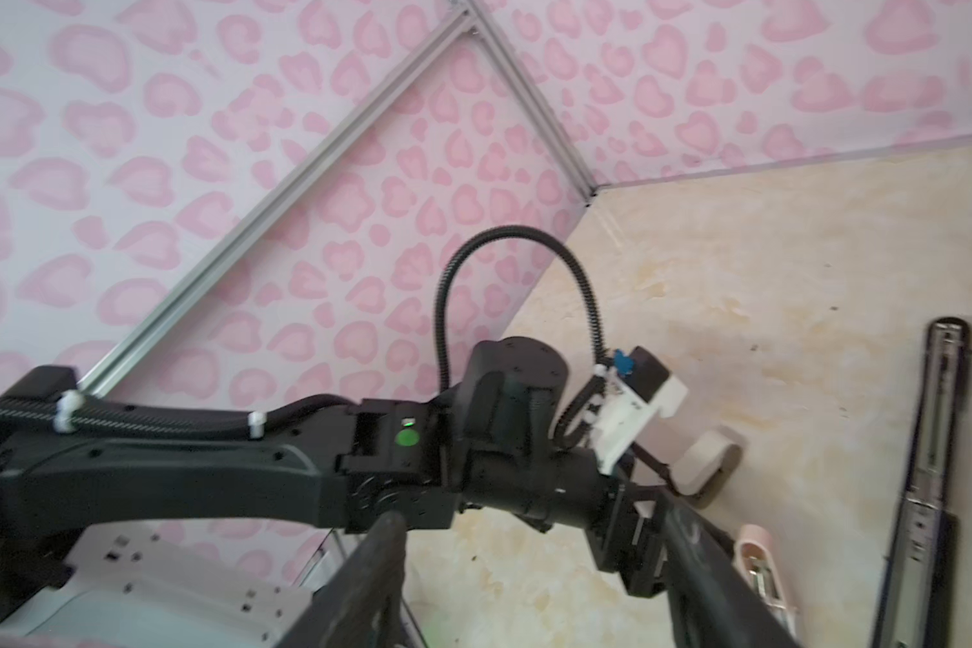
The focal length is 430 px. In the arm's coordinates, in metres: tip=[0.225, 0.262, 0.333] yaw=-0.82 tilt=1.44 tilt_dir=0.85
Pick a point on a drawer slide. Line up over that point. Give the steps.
Drawer slide: pixel (920, 503)
Spot straight below the gripper: below the image
Gap right in the image: about 0.100 m
Gap up in the image: about 0.102 m
Image right, in the arm's axes = (cos(yaw), sin(yaw)) = (cos(-0.82), sin(-0.82)) = (0.682, -0.731)
Image up, in the arm's axes = (-sin(yaw), cos(yaw)) = (0.731, 0.682)
Move = gap right * image right + gap up * image up = 0.100 * (0.682, -0.731) + 0.102 * (0.731, 0.682) = (0.143, -0.004) m
Target = tip + move = (0.225, 0.262) + (0.143, -0.004) = (0.368, 0.258) m
Distance to move = sqrt(0.143^2 + (-0.004)^2) = 0.143 m
Lined up to begin with (within 0.02 m)? 0.143 >= 0.02, so no
